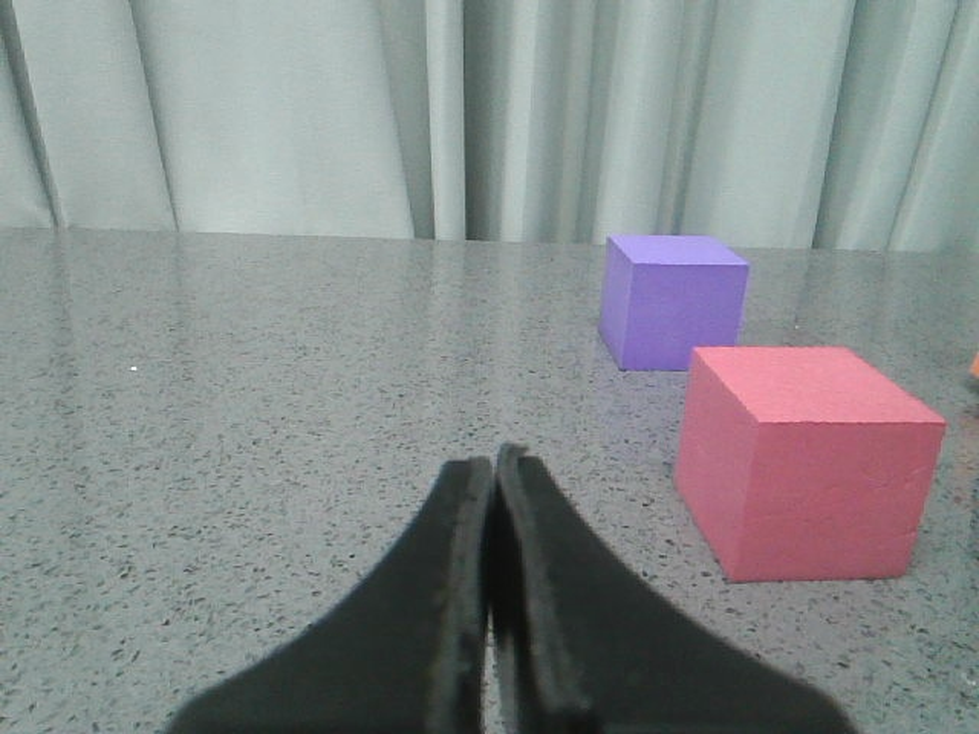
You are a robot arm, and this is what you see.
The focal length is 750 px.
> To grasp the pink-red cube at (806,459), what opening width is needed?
3.3 inches
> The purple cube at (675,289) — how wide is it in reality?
3.1 inches
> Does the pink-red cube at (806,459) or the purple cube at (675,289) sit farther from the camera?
The purple cube
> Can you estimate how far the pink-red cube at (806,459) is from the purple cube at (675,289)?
6.6 inches
